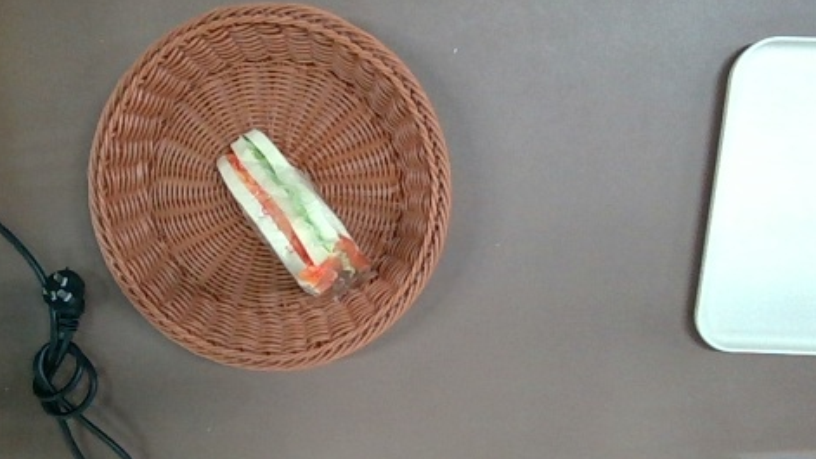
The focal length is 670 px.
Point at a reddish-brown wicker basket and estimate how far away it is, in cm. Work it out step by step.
Location: (290, 71)
Edges: (269, 6), (269, 368)
Size in the image = 368 - 6 = 362 px
Real size: about 28.8 cm
Depth = focal length * real size / size in the image = 670 * 28.8 / 362 = 53.3 cm
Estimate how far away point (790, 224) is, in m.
0.56
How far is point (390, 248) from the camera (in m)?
0.57
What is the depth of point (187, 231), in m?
0.59
